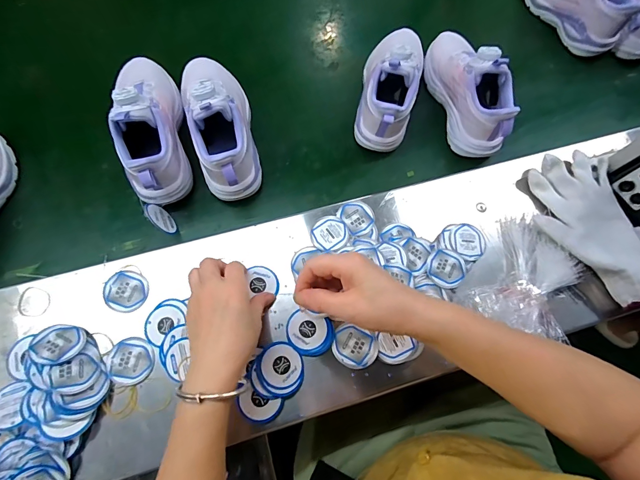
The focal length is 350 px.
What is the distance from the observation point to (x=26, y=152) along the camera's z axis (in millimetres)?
499

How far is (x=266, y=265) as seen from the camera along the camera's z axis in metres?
0.429

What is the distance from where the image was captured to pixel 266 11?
1.982 ft

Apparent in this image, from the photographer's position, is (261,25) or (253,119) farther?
(261,25)

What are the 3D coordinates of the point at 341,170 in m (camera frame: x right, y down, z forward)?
(0.031, -0.101, 0.507)

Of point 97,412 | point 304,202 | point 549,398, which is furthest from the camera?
point 304,202

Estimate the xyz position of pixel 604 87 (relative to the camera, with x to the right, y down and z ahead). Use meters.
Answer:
(0.468, -0.250, 0.576)

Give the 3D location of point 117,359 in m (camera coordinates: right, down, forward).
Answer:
(-0.224, 0.133, 0.388)

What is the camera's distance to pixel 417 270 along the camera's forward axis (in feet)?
1.396

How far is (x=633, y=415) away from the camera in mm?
270

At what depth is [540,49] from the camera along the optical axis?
0.621 meters

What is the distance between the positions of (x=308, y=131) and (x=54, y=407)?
1.463ft

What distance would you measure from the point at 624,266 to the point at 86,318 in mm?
632

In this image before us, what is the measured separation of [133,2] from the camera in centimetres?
59.5

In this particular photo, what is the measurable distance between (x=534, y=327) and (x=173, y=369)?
1.344ft

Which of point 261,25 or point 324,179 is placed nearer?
point 324,179

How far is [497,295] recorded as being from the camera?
1.343ft

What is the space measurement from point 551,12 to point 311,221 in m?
0.565

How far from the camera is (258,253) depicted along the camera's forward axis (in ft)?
1.421

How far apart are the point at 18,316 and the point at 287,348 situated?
0.309m

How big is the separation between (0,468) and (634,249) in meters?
0.736

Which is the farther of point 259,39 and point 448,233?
point 259,39

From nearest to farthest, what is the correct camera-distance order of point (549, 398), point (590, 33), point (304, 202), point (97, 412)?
point (549, 398), point (97, 412), point (304, 202), point (590, 33)
